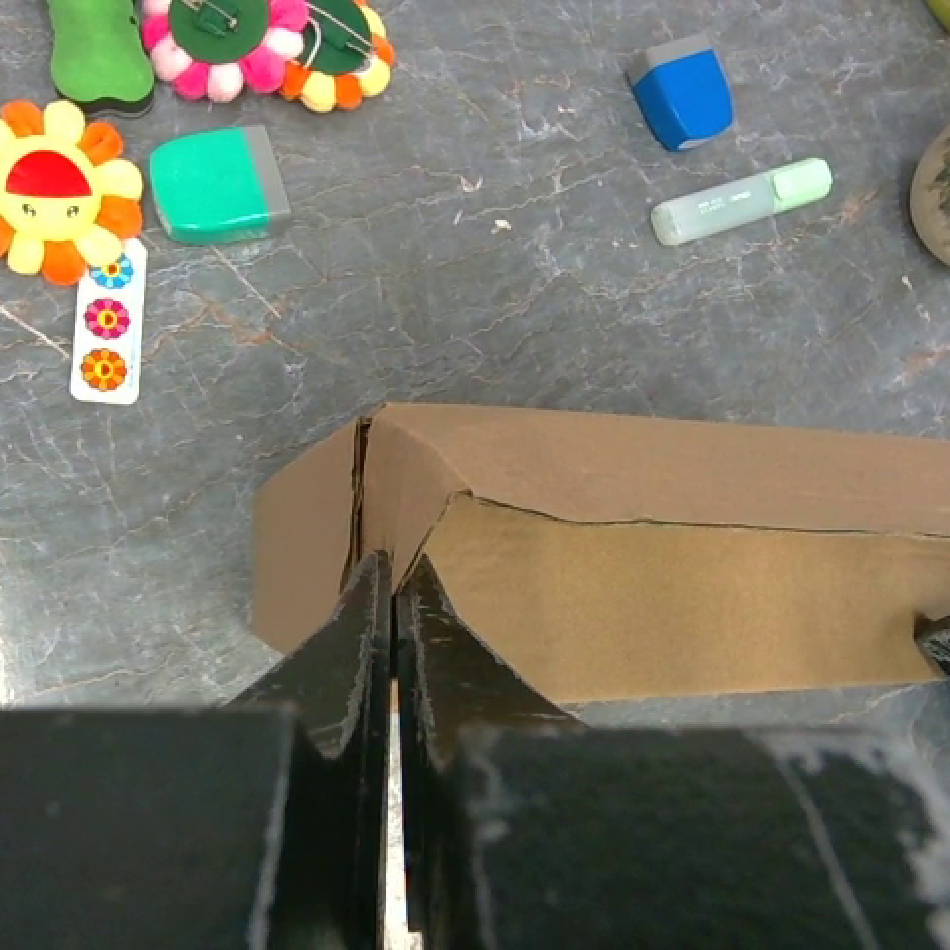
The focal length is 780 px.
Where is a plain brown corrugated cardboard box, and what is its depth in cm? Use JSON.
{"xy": [628, 555], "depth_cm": 18.0}
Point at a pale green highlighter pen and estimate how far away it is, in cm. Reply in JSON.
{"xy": [695, 216], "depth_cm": 40.2}
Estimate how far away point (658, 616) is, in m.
0.181
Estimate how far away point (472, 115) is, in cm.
38.2
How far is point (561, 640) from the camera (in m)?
0.173
